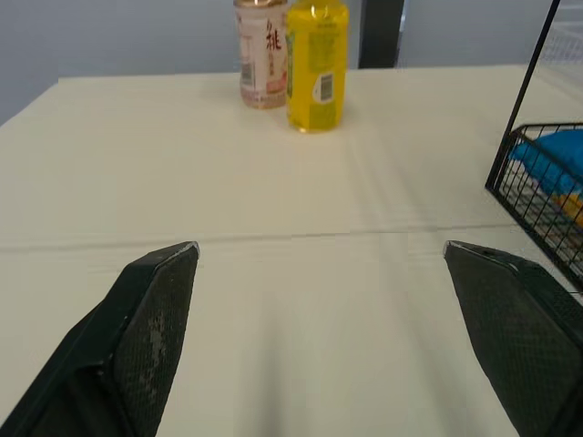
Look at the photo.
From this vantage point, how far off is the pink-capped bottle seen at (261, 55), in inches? Approximately 15.7in
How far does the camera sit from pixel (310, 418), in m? Approximately 0.160m
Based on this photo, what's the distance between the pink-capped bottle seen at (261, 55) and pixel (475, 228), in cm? Approximately 28.9cm
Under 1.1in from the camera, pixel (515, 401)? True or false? False
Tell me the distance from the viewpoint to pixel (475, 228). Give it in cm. Approximately 26.3cm
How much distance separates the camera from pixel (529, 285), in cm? Approximately 6.9cm
